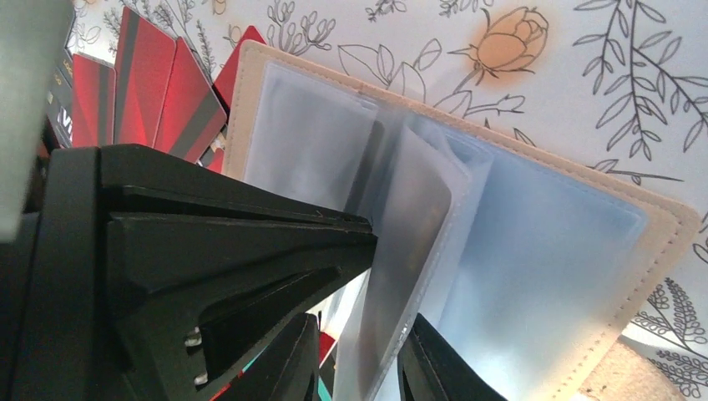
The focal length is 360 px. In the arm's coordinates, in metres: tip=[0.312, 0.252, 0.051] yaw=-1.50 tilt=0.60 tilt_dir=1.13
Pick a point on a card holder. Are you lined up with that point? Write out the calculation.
Card holder: at (529, 248)
Going straight down, the gripper lands at: (381, 315)
Gap right in the picture ≈ 0.034 m
Gap up in the picture ≈ 0.018 m
Picture right, in the arm's axes = (cos(yaw), sin(yaw)) = (cos(-1.50), sin(-1.50)) = (0.071, -0.997)
Picture up, in the arm's axes = (-sin(yaw), cos(yaw)) = (0.997, 0.071)
Move = gap right · picture right + gap up · picture up = 0.034 · (0.071, -0.997) + 0.018 · (0.997, 0.071) = (0.020, -0.033) m
New position = tip + move = (0.312, 0.252) + (0.020, -0.033) = (0.332, 0.219) m
Distance to move = √(0.020² + (-0.033)²) = 0.039 m
Lined up (within 0.02 m)? 0.039 ≥ 0.02, so no
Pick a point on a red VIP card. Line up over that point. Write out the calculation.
Red VIP card: at (146, 46)
Going straight down, the gripper lands at: (381, 315)
Gap right in the picture ≈ -0.158 m
Gap up in the picture ≈ 0.103 m
Picture right, in the arm's axes = (cos(yaw), sin(yaw)) = (cos(-1.50), sin(-1.50)) = (0.071, -0.997)
Picture up, in the arm's axes = (-sin(yaw), cos(yaw)) = (0.997, 0.071)
Move = gap right · picture right + gap up · picture up = -0.158 · (0.071, -0.997) + 0.103 · (0.997, 0.071) = (0.091, 0.165) m
New position = tip + move = (0.312, 0.252) + (0.091, 0.165) = (0.403, 0.417) m
Distance to move = √(0.091² + 0.165²) = 0.188 m
Lined up before the move (within 0.02 m)? 0.188 ≥ 0.02, so no
